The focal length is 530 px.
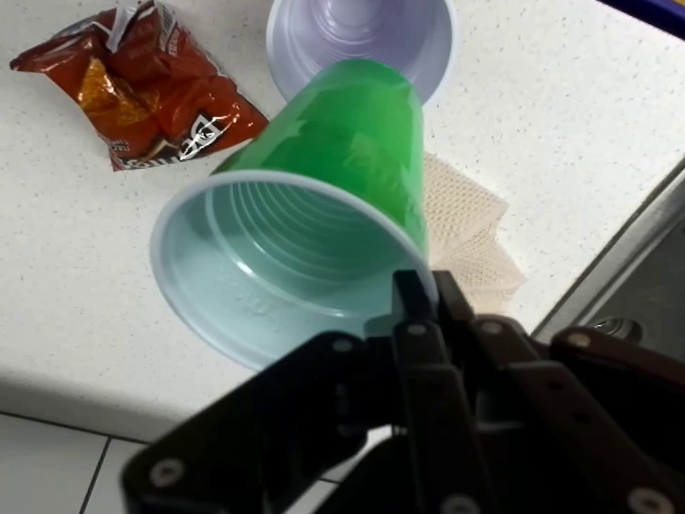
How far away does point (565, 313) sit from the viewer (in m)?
0.538

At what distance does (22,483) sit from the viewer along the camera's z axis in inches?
23.49

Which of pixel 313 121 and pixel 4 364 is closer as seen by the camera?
pixel 313 121

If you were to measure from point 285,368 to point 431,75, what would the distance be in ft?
0.699

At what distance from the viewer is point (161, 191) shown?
45.9 centimetres

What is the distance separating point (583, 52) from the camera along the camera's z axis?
39.0 centimetres

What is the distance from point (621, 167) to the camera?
445 mm

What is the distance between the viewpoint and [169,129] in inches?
13.82

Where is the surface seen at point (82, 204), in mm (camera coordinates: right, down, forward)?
(-231, -47, 467)

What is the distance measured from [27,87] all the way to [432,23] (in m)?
0.313

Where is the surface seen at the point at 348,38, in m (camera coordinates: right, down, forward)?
(0.004, -0.139, 0.340)

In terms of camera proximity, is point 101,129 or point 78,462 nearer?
point 101,129

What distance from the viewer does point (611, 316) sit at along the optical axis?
541 millimetres

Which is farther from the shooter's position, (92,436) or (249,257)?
(92,436)

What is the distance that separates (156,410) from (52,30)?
43.7 centimetres

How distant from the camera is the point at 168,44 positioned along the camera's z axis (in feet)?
1.117

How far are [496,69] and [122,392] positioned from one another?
1.728 feet

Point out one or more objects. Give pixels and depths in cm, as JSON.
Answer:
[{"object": "green cup", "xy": [359, 138], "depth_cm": 15.9}, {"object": "chip bag", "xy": [148, 103], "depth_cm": 34.0}]
